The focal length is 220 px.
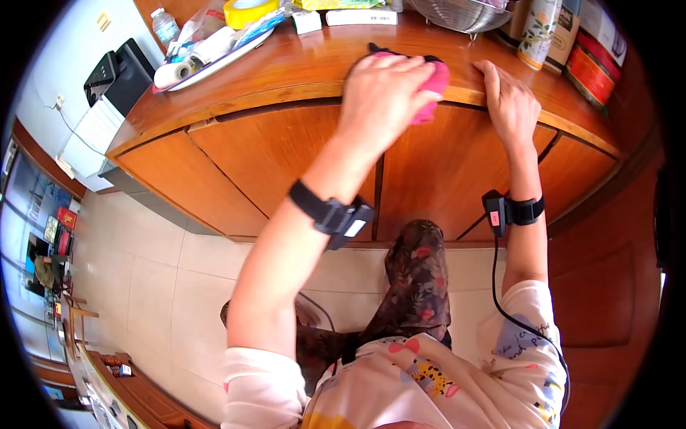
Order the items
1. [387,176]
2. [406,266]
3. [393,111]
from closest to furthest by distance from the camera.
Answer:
[393,111] < [387,176] < [406,266]

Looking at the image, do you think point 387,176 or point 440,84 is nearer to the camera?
point 440,84

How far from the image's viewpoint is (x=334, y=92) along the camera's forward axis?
0.772 ft

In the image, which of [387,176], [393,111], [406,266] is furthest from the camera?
[406,266]

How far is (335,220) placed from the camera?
8.55 inches

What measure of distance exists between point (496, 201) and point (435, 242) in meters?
0.231

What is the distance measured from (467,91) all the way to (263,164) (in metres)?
0.363

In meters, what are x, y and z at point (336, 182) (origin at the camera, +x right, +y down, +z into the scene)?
(0.000, -0.032, 0.200)

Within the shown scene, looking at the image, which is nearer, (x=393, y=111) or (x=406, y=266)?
(x=393, y=111)

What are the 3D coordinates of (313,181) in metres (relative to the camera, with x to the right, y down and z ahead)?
(-0.023, -0.034, 0.208)

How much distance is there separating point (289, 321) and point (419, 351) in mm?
244

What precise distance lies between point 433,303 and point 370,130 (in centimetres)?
43.8

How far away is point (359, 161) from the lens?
19.8 centimetres

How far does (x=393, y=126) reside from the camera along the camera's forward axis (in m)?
0.194

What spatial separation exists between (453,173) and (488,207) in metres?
0.143

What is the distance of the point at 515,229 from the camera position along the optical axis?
0.246 m

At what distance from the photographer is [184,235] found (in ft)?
3.670

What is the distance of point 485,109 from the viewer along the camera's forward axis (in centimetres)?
22.3

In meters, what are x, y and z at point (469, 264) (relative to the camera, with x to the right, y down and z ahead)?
(0.703, 0.253, 0.989)

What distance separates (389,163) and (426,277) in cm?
27.4

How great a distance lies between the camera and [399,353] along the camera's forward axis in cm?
31.8

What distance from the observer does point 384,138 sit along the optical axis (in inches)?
7.74
